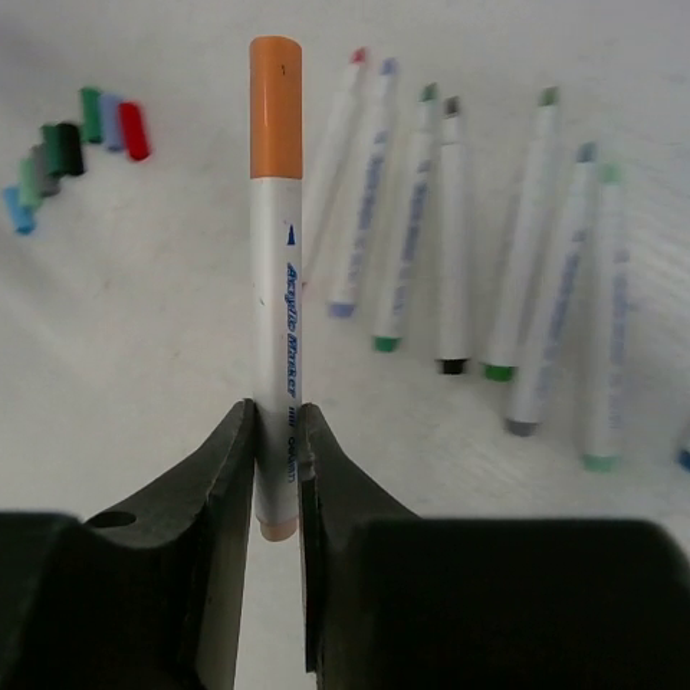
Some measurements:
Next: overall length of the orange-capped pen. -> 123mm
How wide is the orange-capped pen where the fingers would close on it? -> 11mm
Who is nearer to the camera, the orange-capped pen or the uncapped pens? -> The orange-capped pen
